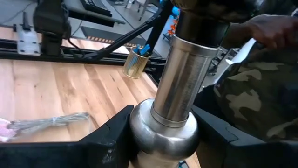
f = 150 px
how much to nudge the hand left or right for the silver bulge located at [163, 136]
Roughly 4 mm left for the silver bulge located at [163, 136].
